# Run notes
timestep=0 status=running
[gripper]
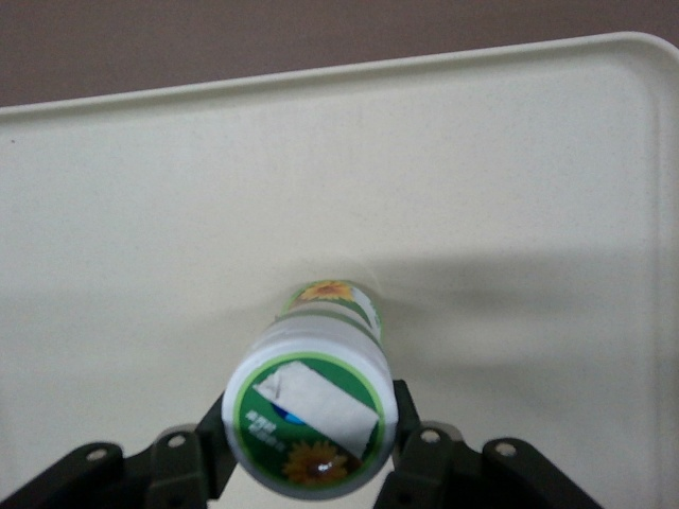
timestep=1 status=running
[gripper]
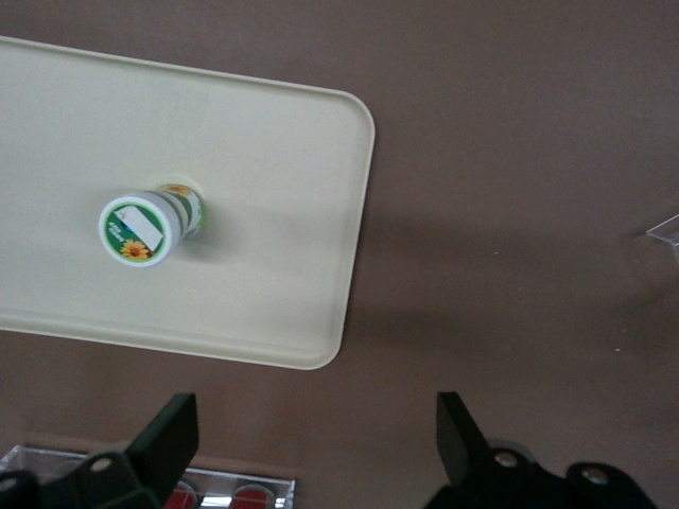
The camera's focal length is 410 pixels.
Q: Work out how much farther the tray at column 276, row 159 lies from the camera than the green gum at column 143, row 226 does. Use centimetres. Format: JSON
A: {"estimate_cm": 8.3}
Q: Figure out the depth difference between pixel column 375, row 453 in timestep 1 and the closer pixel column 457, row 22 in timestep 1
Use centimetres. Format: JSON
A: {"estimate_cm": 12.6}
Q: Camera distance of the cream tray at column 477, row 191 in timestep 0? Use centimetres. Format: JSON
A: {"estimate_cm": 19.6}
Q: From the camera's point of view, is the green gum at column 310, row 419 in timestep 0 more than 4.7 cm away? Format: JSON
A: {"estimate": true}
